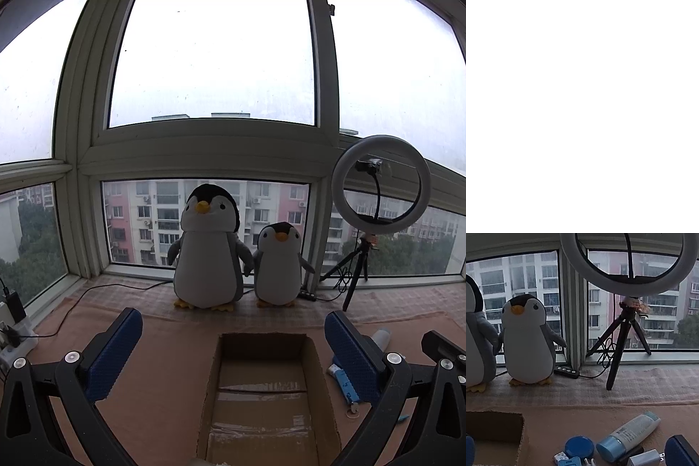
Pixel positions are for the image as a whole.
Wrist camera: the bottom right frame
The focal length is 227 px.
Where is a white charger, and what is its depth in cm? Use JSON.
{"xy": [645, 462], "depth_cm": 30.4}
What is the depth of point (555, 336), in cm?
52.4
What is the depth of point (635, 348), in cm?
63.7
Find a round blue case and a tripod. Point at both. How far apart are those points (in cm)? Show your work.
Round blue case: at (578, 447), depth ≈ 36.4 cm
Tripod: at (628, 237), depth ≈ 37.5 cm
Offset in the image plane ≈ 40.1 cm
Depth offset = 37.5 - 36.4 = 1.1 cm
Straight-line distance = √(offset in the image plane² + depth offset²) = √(40.1² + 1.1²) = 40.1 cm
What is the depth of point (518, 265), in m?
0.526
